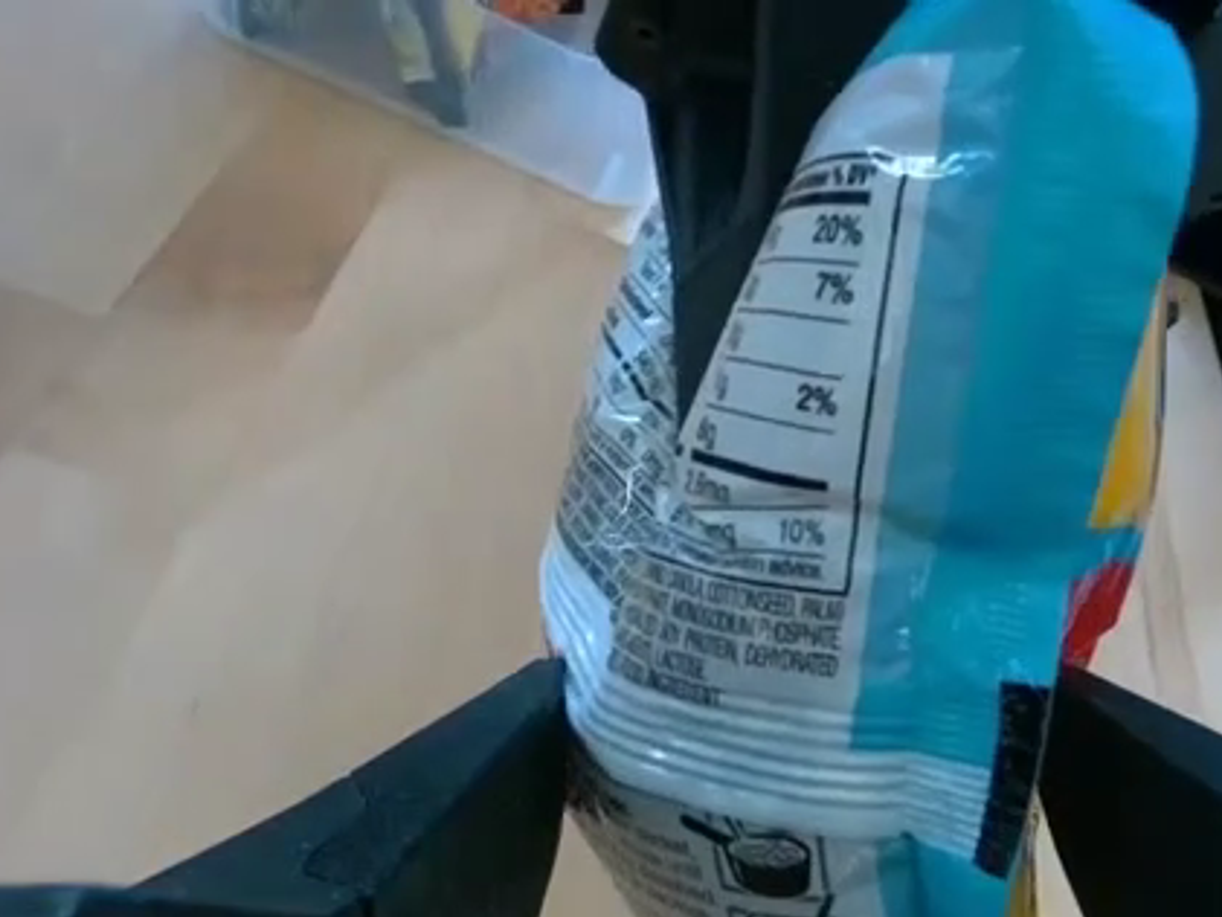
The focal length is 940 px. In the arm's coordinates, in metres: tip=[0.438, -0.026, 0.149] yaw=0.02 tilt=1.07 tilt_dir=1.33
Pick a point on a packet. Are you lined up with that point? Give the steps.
Packet: at (840, 532)
Spot straight below the gripper: (797, 695)
Offset right in the picture: about -0.014 m (measured parallel to the ground, though from here the point appears right of the landing spot)
Offset up in the picture: about -0.003 m
Picture right, in the arm's axes = (cos(yaw), sin(yaw)) = (cos(0.02), sin(0.02)) = (1.000, 0.020)
Picture up, in the arm's axes = (-sin(yaw), cos(yaw)) = (-0.020, 1.000)
Move = offset right * picture right + offset up * picture up = -0.014 * (1.000, 0.020) + (-0.003) * (-0.020, 1.000) = (-0.014, -0.003) m
Goal = tip + move = (0.438, -0.026) + (-0.014, -0.003) = (0.424, -0.029) m
Length of the move = sqrt((-0.014)^2 + (-0.003)^2) = 0.014 m
Lined up (within 0.02 m)? 0.014 < 0.02, so yes
